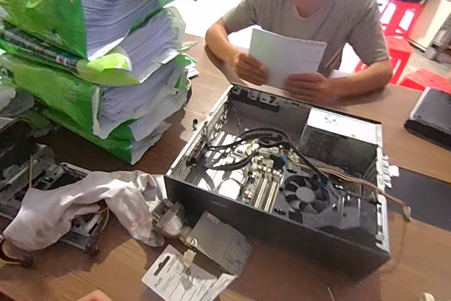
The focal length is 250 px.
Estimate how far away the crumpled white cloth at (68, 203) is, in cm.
45.3
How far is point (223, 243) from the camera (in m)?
0.434
